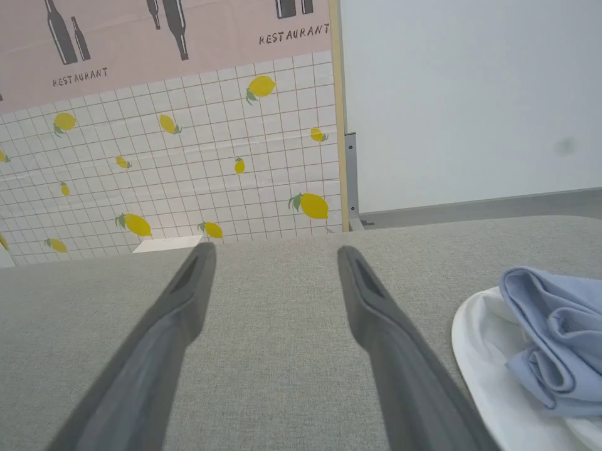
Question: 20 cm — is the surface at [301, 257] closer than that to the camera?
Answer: No

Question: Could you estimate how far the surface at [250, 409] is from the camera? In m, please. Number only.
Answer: 0.213

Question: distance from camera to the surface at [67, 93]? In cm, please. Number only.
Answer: 72.2

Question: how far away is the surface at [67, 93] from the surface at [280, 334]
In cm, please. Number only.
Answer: 86.1

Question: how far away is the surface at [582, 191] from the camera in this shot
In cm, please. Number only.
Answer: 101.6

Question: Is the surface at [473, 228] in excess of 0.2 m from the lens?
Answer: Yes

